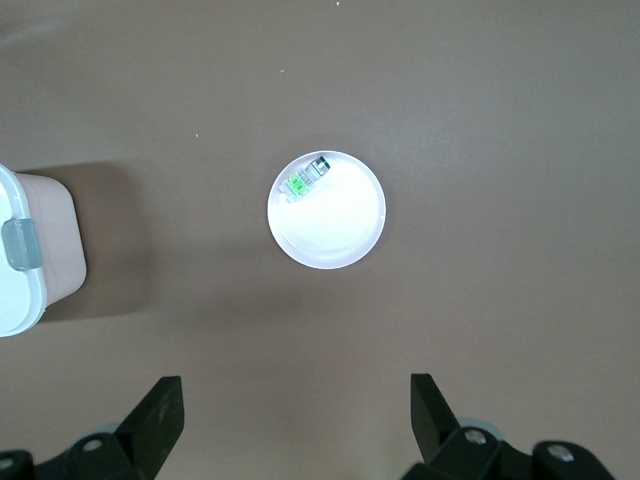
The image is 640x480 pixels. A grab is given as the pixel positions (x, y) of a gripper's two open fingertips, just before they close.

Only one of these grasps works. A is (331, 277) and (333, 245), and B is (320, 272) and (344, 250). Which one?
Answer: A

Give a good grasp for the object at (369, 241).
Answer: [[269, 180], [309, 201]]

